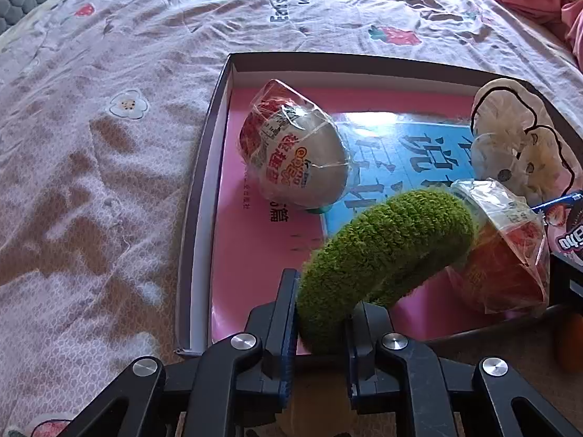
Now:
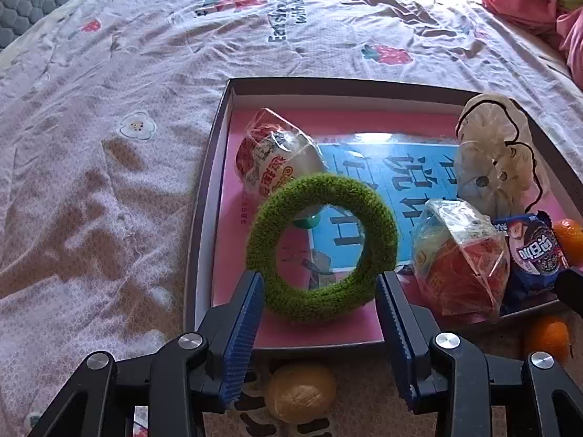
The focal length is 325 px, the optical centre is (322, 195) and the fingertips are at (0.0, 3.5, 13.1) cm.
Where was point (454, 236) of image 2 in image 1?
[492, 220]
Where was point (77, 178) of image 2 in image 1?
[61, 162]
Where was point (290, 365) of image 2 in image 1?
[308, 376]
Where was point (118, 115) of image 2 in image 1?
[108, 95]
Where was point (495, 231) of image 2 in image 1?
[534, 214]
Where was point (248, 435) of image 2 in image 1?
out of view
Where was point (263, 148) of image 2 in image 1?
[273, 125]
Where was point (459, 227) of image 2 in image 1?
[495, 210]
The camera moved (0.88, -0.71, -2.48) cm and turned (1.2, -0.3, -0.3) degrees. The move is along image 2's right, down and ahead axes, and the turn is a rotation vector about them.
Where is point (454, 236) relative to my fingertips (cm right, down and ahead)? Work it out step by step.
Match in image 1: (492, 220)
Lens distortion: too large to triangulate
Depth ~ 14.6 cm
Right of the camera ~ 6.3 cm
Down from the camera ~ 1.9 cm
From the fingertips = (right, down, depth) - fingertips = (6.3, 1.9, 14.6) - (0.0, 3.5, 13.1) = (6.3, -1.6, 1.5) cm
Between the fingers? no
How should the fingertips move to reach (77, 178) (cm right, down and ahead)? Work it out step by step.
Match in image 1: (61, 162)
Lens distortion: too large to triangulate
Depth ~ 19.2 cm
Right of the camera ~ -18.4 cm
Down from the camera ~ -1.3 cm
From the fingertips = (right, down, depth) - fingertips = (-18.4, -1.3, 19.2) - (0.0, 3.5, 13.1) = (-18.4, -4.8, 6.1) cm
Between the fingers? no
